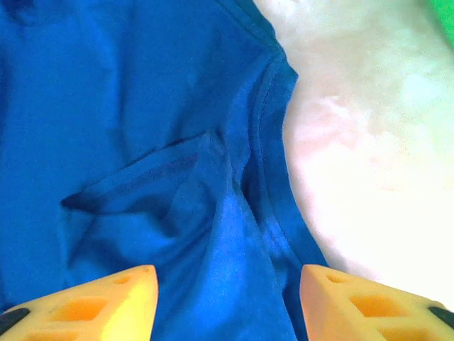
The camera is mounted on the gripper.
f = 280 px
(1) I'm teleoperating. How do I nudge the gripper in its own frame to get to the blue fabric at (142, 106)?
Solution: left 2.5 inches / up 1.0 inches / forward 5.6 inches
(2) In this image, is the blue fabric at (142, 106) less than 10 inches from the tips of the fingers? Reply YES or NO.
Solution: YES
